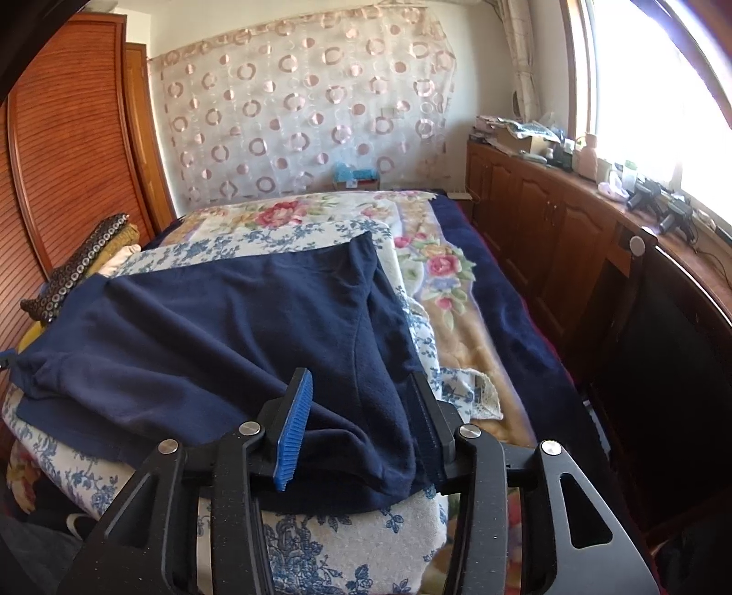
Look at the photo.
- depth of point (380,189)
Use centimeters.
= 200.3
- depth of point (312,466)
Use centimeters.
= 13.4
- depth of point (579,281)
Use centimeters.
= 89.9
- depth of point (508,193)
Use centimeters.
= 137.9
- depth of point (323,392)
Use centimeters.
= 18.0
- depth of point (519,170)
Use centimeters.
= 121.1
